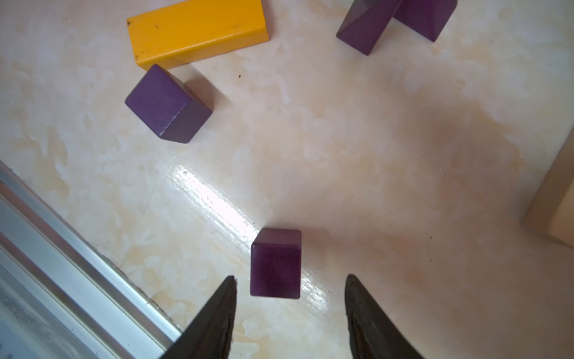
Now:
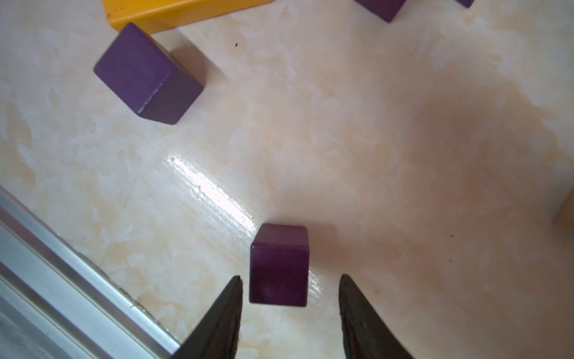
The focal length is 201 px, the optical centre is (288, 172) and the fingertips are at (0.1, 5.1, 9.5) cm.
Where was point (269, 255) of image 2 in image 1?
[267, 253]
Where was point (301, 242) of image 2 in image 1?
[295, 242]
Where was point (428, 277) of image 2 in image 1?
[411, 275]
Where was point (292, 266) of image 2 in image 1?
[286, 263]
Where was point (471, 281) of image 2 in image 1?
[451, 278]
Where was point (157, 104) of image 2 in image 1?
[175, 127]
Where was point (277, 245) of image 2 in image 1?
[274, 244]
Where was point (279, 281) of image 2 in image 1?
[276, 275]
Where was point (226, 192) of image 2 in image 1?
[231, 200]
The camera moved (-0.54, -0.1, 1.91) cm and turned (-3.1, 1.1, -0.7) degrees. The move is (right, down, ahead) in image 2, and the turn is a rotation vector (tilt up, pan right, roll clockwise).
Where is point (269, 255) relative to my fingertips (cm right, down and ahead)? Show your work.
Same point in image 1: (267, 253)
Lens distortion: small, but non-square pixels can throw off triangulation
Depth ≈ 9.9 cm
Right of the camera ≈ -0.9 cm
Down from the camera ≈ 3.8 cm
From the fingertips = (right, down, depth) - fingertips = (-0.9, 3.8, 9.9) - (0.1, 5.1, 9.5) = (-1.0, -1.3, 0.4) cm
Would closing now pinch that exact spot? maybe
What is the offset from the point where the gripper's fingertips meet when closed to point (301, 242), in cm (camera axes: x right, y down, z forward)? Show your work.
Same point in image 1: (295, 242)
Lens distortion: small
With the camera's turn undone = (295, 242) rotated by (3.1, -1.1, 0.7) degrees = (290, 230)
Shift in y = 230 - 242 = -12 px
Pixels from centre = 230 - 172 = 58 px
Depth = (focal length × move down - pixels from centre × move ahead) / shift = (201 × (-0.1) - 58 × 1.91) / (-12) = (-20.1 - 110.78) / (-12) = -130.88 / (-12) = 10.9 cm
Right of the camera ≈ 0.7 cm
Down from the camera ≈ 3.5 cm
From the fingertips = (right, down, depth) - fingertips = (0.7, 3.5, 10.9) - (0.1, 5.1, 9.5) = (0.6, -1.6, 1.4) cm
Would closing now pinch that exact spot? no
